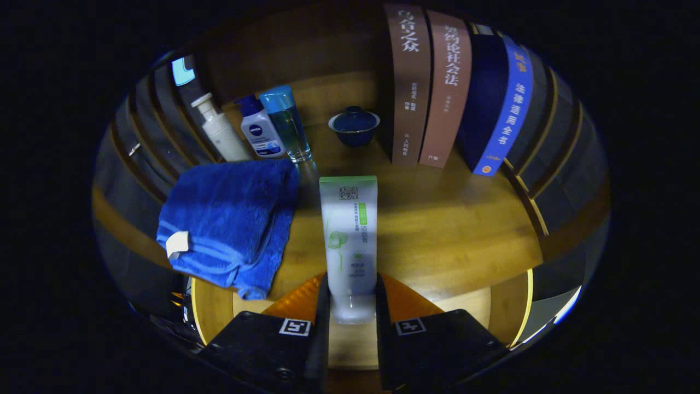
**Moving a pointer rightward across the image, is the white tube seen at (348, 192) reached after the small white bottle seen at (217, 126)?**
yes

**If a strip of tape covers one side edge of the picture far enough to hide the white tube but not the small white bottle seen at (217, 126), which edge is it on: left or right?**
right

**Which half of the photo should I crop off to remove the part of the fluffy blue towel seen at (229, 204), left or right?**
left

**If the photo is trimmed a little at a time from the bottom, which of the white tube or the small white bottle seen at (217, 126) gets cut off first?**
the white tube

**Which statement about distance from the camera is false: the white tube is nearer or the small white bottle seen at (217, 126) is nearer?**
the small white bottle is nearer

